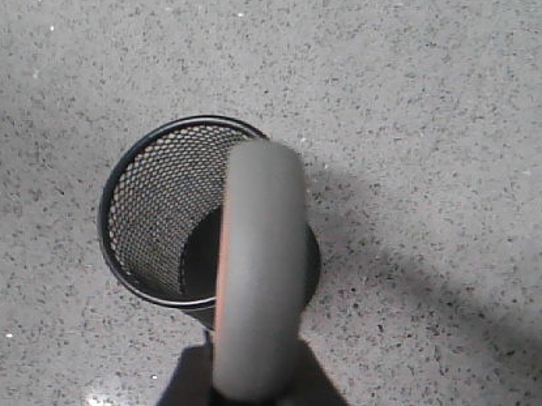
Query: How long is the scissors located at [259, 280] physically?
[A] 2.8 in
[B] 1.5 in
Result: B
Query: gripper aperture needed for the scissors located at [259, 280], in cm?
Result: 1.2 cm.
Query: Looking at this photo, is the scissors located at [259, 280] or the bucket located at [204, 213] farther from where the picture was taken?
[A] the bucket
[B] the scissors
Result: A
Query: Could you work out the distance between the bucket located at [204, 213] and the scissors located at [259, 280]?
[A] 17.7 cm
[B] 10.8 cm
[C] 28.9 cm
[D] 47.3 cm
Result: C
